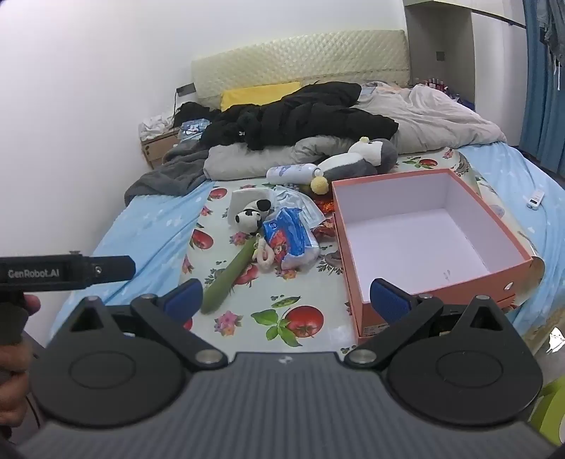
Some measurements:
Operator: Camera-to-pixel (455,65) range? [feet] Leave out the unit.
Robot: 5.4
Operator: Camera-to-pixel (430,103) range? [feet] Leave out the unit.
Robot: 3.8
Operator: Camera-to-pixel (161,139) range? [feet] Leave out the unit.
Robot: 6.2
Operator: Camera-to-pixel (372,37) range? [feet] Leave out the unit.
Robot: 5.6
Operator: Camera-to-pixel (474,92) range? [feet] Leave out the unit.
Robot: 5.1
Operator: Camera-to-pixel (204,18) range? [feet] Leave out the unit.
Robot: 5.6
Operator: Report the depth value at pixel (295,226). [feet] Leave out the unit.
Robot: 1.9
